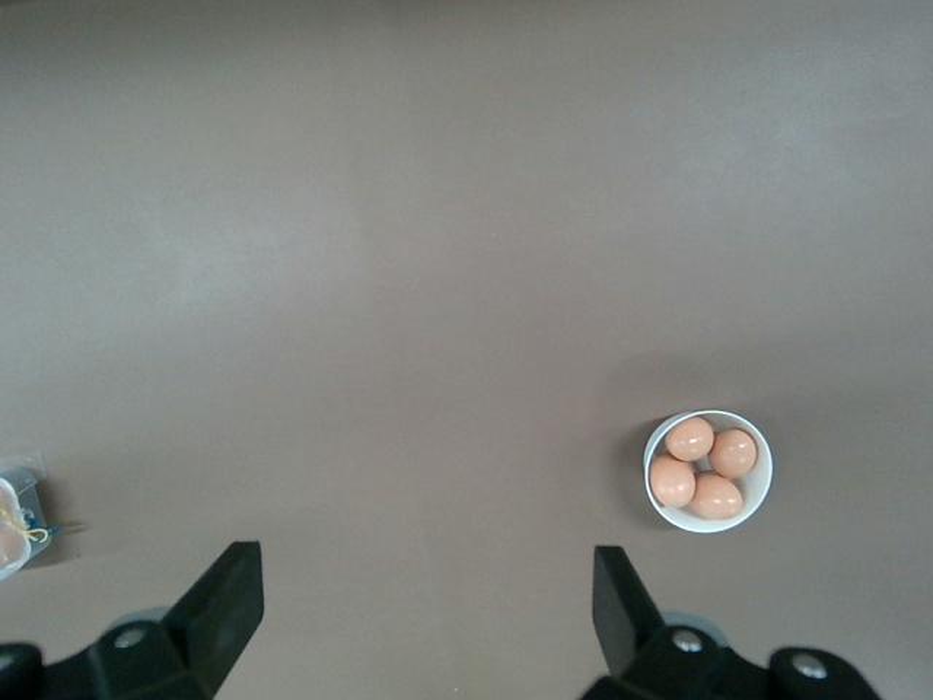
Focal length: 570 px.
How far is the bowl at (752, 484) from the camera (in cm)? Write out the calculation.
Actual size ≈ 11.5 cm
Edges: (707, 410), (707, 533)
Size in the image = 533 - 410 = 123 px
Depth = focal length × actual size / size in the image = 570 × 11.5 / 123 = 53.3 cm
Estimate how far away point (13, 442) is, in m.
0.578
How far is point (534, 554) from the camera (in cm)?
58.3
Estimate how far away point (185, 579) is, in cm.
59.5
